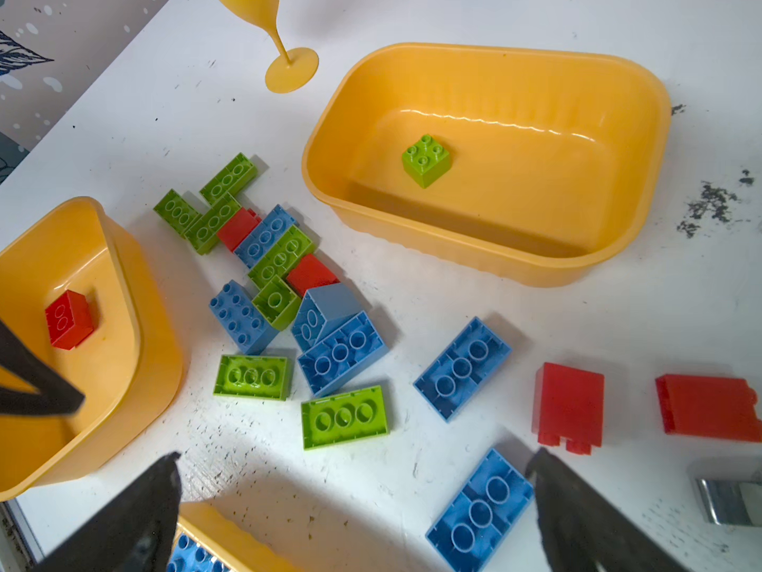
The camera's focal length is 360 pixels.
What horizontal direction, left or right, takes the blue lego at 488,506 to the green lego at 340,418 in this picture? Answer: left
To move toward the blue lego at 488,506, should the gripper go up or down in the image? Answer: down
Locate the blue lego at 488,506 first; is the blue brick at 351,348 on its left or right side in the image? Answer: left
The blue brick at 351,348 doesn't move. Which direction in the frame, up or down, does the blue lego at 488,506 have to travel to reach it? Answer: up
